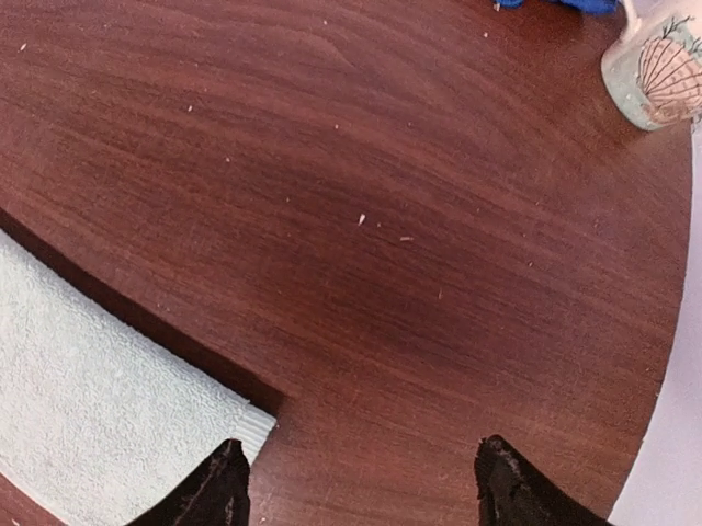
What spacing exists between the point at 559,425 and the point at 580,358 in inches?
1.65

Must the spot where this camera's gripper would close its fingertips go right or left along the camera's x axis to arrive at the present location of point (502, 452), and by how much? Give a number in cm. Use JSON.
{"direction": "right", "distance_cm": 3.4}

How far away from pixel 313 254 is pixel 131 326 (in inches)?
3.82

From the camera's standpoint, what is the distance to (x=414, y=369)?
174 millimetres

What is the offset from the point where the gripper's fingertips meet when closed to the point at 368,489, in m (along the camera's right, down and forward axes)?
(0.004, 0.061, 0.072)

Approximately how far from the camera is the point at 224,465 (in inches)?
3.04

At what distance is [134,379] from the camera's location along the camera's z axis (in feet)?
0.481

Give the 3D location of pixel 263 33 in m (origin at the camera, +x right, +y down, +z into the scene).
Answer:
(-0.052, -0.129, 0.179)

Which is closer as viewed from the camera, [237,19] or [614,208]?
[237,19]

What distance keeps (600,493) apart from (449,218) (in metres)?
0.221

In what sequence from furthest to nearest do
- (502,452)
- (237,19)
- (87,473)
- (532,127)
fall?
(532,127) > (237,19) > (87,473) > (502,452)

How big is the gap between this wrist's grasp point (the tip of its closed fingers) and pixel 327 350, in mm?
79

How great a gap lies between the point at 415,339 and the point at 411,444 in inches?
2.15

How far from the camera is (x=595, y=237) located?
0.648ft

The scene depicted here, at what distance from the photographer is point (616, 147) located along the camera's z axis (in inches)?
8.22

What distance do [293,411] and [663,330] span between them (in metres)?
0.255

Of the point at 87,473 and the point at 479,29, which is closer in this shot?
the point at 87,473

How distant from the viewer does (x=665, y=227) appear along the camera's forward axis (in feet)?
0.692

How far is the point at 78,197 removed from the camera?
15.6cm

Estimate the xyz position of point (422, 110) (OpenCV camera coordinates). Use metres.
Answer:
(0.036, -0.081, 0.187)

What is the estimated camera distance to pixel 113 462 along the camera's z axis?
5.59 inches

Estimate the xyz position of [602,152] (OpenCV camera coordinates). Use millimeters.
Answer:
(166, -73, 206)

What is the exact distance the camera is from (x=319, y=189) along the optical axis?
0.575 feet

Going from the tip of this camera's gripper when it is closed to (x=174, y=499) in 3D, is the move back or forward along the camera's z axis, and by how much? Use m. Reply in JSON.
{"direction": "back", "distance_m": 0.033}

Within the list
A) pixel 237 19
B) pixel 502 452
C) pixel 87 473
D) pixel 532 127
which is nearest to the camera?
pixel 502 452

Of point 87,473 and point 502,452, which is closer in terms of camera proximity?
point 502,452

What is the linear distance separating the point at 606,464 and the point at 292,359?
220mm
